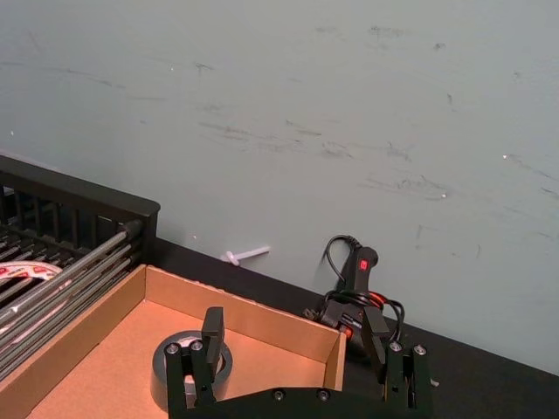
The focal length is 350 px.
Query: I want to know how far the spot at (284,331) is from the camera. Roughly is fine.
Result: 32 centimetres
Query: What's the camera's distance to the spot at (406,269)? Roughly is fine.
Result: 38 centimetres
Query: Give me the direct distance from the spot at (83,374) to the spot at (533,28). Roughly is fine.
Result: 45 centimetres
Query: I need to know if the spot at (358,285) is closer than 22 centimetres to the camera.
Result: no
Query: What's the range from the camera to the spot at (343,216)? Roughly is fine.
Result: 38 centimetres
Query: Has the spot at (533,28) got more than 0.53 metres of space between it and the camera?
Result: no
